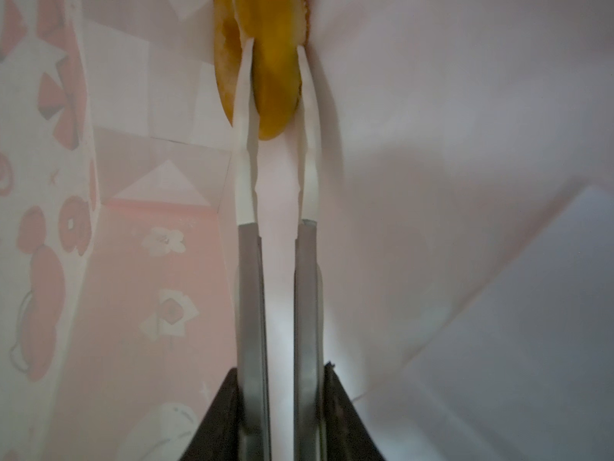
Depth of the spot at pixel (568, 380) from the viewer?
Roughly 84 millimetres
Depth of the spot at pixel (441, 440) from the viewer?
Roughly 109 millimetres
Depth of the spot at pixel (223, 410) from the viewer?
Roughly 66 millimetres
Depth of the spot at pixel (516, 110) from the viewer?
Roughly 78 millimetres
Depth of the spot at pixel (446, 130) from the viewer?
Roughly 91 millimetres
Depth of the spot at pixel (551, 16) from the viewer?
Roughly 72 millimetres
